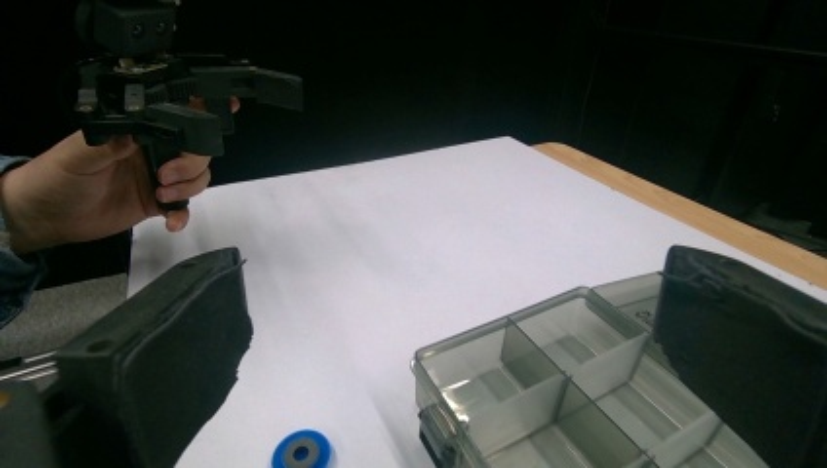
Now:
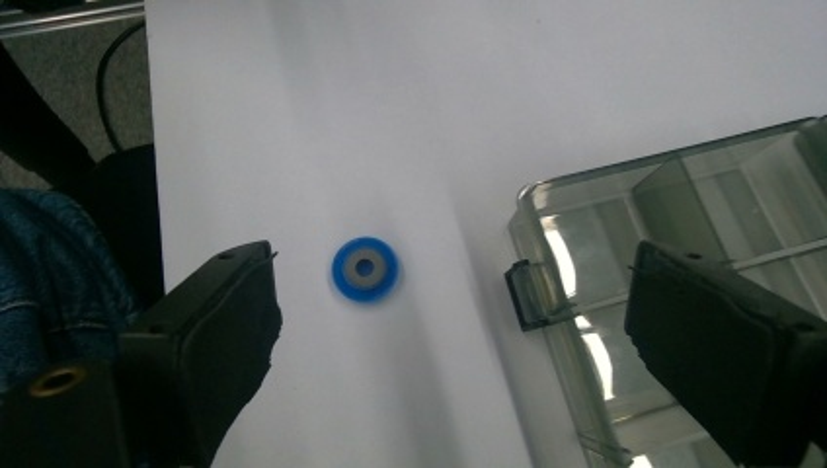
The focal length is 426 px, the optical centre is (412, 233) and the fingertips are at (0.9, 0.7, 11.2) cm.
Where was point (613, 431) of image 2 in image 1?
out of view
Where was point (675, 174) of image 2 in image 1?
[523, 341]
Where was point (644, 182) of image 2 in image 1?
[504, 350]
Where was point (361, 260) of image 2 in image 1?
[298, 447]
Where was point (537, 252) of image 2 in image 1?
[431, 396]
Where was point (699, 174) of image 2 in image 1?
[543, 340]
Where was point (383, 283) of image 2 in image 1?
[317, 464]
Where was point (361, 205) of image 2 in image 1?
[297, 407]
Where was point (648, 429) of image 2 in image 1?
out of view
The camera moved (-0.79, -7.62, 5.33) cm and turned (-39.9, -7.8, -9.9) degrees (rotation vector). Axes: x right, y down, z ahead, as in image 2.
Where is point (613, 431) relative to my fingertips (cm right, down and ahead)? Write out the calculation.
In image 1: out of view, so can't triangulate
Estimated depth ≈ 13.6 cm
Right of the camera = (x - centre x) * depth / focal length = (613 - 412) * 13.6 / 426 = 6.4 cm
Down from the camera = (y - centre y) * depth / focal length = (431 - 233) * 13.6 / 426 = 6.3 cm
From the fingertips = (right, down, depth) - fingertips = (6.4, 6.3, 13.6) - (0.9, 0.7, 11.2) = (5.5, 5.6, 2.4) cm
Between the fingers? no
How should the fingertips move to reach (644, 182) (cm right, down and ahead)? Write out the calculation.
In image 1: (504, 350)
Lens distortion: small
With the camera's turn undone = (504, 350) rotated by (39.9, 7.8, 9.9) degrees = (579, 60)
Disparity in y = 60 - 182 = -122 px
Pixels from centre = 60 - 233 = -173 px
Depth = (focal length * move down - pixels from centre * move ahead) / disparity = (426 * (-7.62) - (-173) * 5.33) / (-122) = (-3246.12 - (-922.09)) / (-122) = -2324.03 / (-122) = 19.0 cm
Right of the camera = (x - centre x) * depth / focal length = (644 - 412) * 19.0 / 426 = 10.3 cm
Down from the camera = (y - centre y) * depth / focal length = (182 - 233) * 19.0 / 426 = -2.3 cm
From the fingertips = (right, down, depth) - fingertips = (10.3, -2.3, 19.0) - (0.9, 0.7, 11.2) = (9.4, -3.0, 7.8) cm
Between the fingers? no
